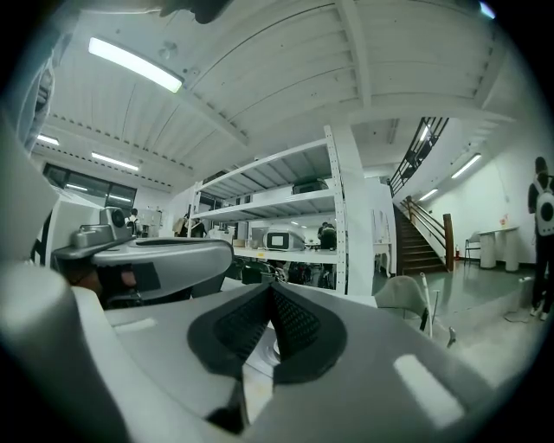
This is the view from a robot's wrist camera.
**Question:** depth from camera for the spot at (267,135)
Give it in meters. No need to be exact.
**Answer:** 1.92 m

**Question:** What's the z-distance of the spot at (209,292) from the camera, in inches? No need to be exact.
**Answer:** 34 in

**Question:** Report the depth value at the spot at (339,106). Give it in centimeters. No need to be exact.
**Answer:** 128 cm

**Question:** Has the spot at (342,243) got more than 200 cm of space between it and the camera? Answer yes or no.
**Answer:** no

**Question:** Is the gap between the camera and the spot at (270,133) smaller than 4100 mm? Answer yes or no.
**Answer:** yes

